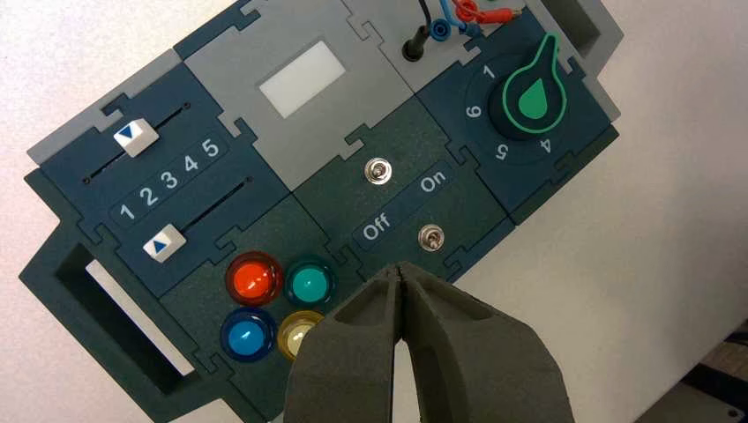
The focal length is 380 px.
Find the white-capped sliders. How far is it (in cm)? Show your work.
Location: (137, 137)
Opposite edges: (122, 147), (150, 125)
Apparent span = √((150 - 122)² + (147 - 125)²) = 36 px
True span ≈ 1.8 cm
Depth = focal length × true span / apparent span = 380 × 1.8 / 36 = 19.0 cm
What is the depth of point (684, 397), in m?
0.381
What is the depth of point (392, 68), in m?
0.233
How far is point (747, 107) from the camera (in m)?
0.367
